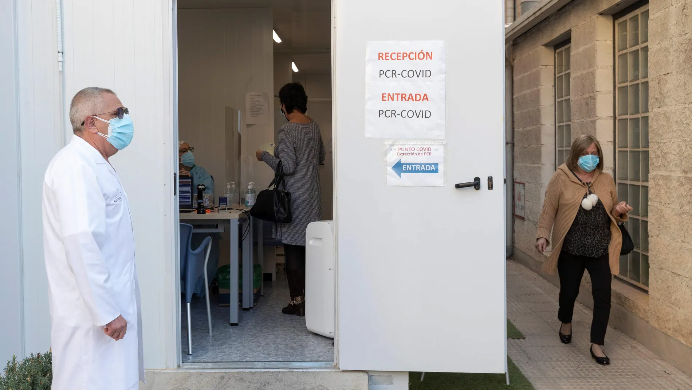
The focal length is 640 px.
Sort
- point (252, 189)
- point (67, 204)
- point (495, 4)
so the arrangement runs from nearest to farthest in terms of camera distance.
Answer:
1. point (67, 204)
2. point (495, 4)
3. point (252, 189)

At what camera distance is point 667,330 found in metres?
4.41

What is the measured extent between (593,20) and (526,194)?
2655mm

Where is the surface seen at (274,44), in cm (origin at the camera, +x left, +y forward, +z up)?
(105, 937, 221)

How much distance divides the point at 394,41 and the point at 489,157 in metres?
0.84

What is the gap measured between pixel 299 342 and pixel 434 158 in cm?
165

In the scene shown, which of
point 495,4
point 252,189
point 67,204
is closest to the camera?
point 67,204

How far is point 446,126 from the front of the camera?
141 inches

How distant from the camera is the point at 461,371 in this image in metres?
3.64

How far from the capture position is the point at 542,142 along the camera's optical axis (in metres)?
7.48

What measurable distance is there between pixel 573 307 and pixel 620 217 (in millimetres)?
765

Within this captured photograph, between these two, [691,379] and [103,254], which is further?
[691,379]

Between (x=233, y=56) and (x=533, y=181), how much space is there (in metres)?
3.84

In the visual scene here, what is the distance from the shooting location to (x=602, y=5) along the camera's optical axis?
5648 mm

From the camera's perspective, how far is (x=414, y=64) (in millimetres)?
3568

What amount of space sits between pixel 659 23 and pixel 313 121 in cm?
264

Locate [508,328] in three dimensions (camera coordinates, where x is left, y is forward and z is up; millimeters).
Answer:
(-1348, 5266, -1105)

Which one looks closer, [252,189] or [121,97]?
[121,97]

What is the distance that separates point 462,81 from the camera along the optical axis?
3574 mm

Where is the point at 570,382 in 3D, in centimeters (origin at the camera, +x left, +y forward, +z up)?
(-144, 407, -120)

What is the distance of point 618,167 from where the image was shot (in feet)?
18.6

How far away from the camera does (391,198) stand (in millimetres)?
3605

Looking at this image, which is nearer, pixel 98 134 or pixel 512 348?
pixel 98 134
